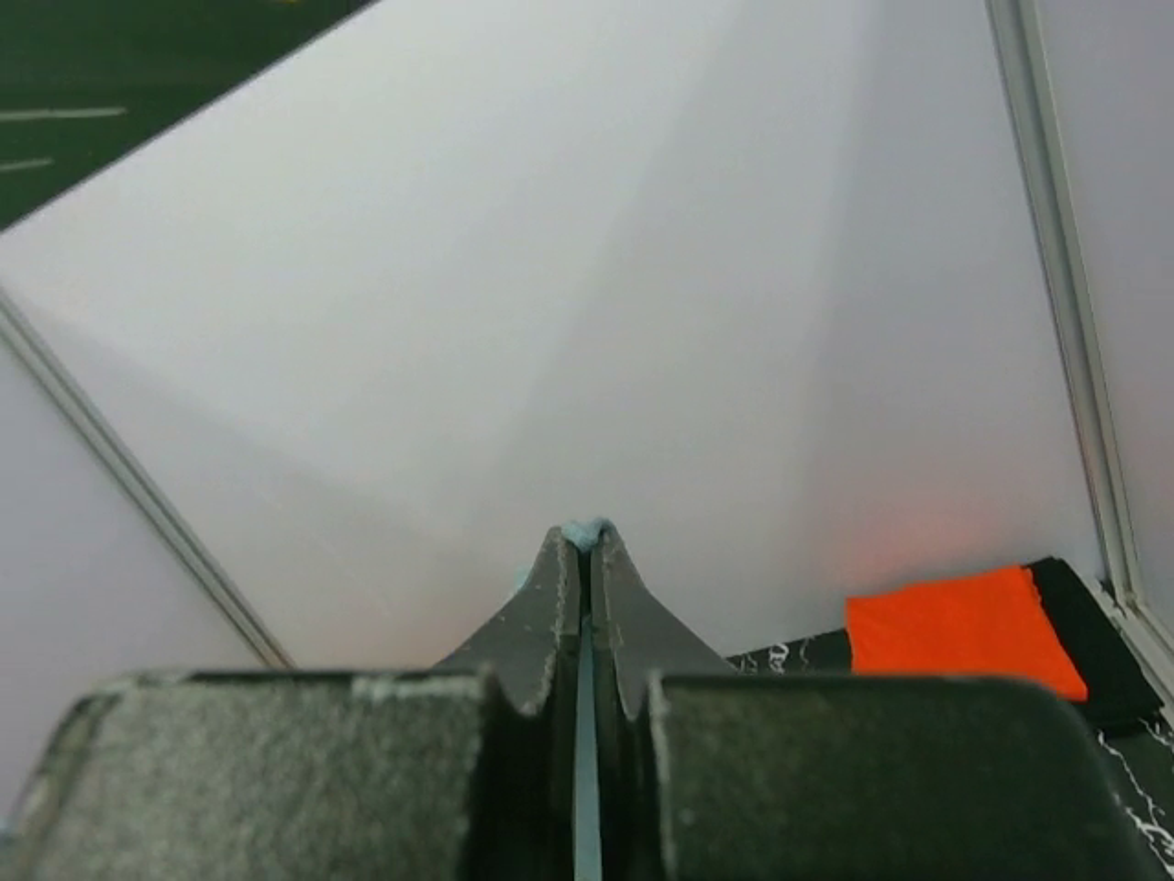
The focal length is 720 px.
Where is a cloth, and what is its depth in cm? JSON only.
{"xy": [980, 624], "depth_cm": 83.0}
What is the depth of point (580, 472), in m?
0.94
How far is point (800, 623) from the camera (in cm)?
100.5
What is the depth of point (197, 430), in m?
0.99
